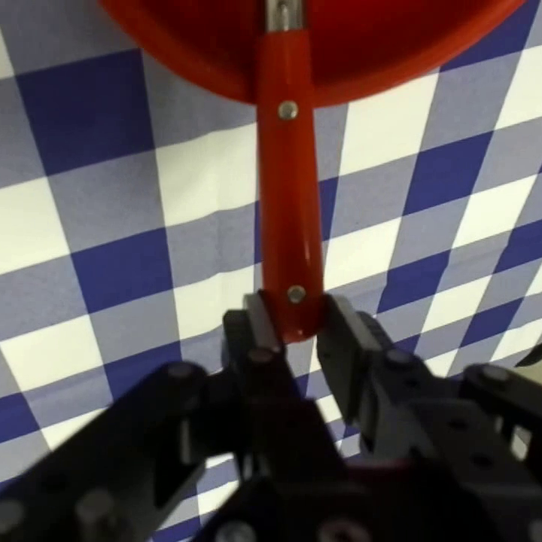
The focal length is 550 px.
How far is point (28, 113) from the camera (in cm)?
19.3
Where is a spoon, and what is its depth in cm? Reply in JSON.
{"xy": [289, 189], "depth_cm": 16.1}
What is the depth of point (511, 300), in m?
0.39
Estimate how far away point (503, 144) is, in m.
0.28
